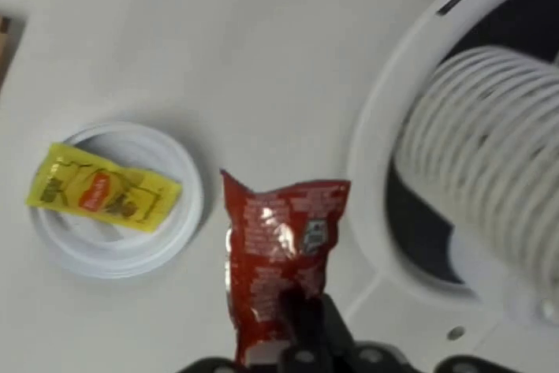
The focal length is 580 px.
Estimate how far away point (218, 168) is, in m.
0.340
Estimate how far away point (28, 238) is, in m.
0.338
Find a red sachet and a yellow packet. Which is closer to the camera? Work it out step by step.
Red sachet: pixel (282, 233), depth ≈ 14.9 cm
Yellow packet: pixel (86, 186), depth ≈ 31.0 cm
Comparison: 14.9 < 31.0
Answer: red sachet
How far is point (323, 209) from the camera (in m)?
0.146
